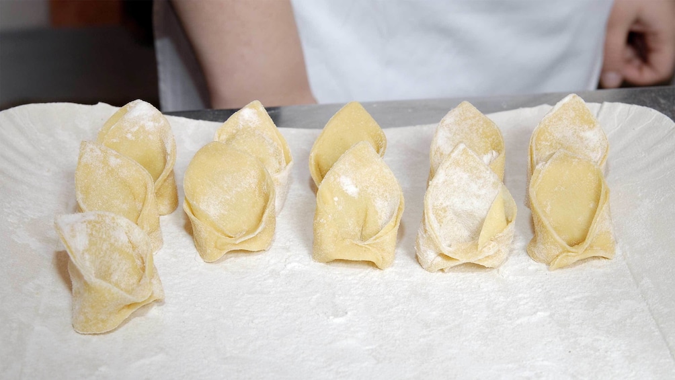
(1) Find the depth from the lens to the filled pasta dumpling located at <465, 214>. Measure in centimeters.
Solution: 47.3
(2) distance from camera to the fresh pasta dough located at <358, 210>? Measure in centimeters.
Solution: 47.7
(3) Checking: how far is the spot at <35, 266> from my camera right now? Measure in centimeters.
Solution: 46.4
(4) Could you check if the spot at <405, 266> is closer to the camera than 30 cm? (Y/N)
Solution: N
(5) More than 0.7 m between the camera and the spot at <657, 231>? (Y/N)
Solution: N
